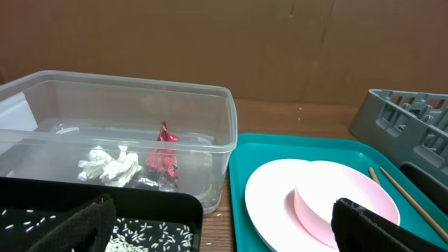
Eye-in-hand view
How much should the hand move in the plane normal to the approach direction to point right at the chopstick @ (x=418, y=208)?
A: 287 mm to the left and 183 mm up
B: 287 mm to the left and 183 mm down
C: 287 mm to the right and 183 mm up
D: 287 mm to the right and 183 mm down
D
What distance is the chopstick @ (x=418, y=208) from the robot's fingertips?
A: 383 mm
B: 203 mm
A
